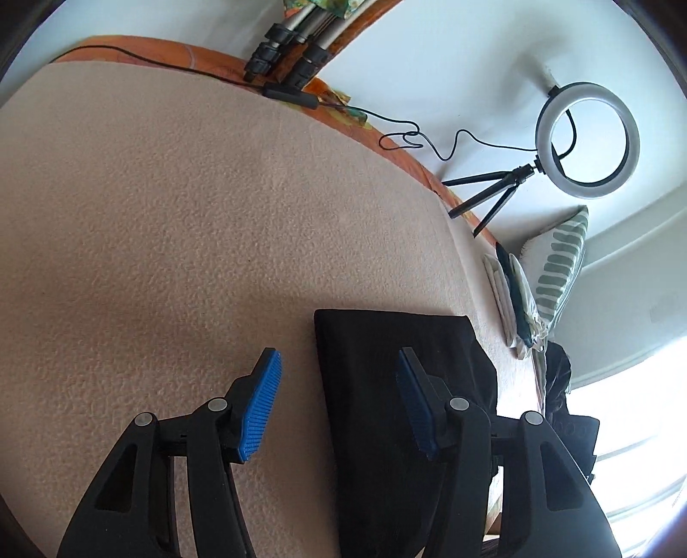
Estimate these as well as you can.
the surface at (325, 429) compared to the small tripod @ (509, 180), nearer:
surface at (325, 429)
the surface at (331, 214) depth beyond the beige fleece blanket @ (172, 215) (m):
0.088
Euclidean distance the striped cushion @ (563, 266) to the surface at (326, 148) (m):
0.949
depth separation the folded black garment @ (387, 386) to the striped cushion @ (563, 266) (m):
0.541
